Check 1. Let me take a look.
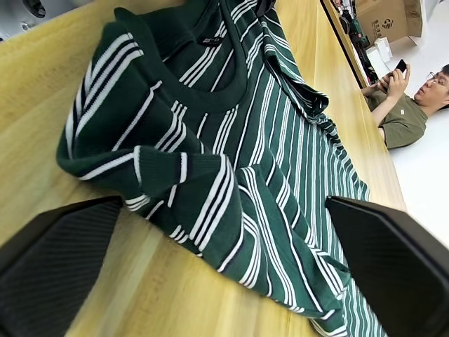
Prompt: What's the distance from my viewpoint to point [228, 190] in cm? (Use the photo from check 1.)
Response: 11.5 cm.

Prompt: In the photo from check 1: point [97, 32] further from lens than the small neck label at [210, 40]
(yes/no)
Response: No.

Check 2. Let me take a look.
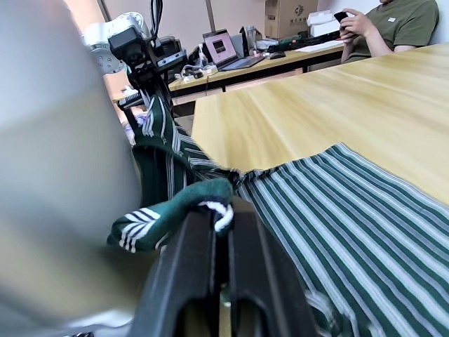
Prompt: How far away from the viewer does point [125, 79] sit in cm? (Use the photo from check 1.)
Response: 10.9 cm.

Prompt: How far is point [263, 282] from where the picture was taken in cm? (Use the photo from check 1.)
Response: 14.5 cm.

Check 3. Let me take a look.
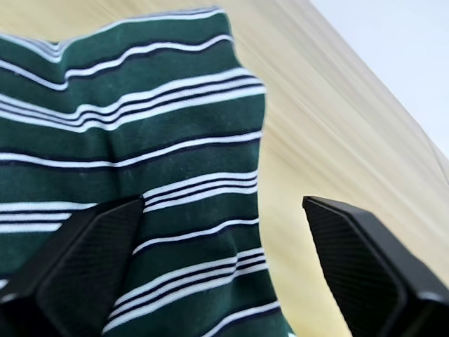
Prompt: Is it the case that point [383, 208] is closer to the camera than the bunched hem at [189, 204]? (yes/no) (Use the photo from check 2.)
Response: No.

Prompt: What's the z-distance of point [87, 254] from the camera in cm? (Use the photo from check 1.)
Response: 6.8 cm.

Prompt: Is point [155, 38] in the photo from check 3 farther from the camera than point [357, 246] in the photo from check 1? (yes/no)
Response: Yes.

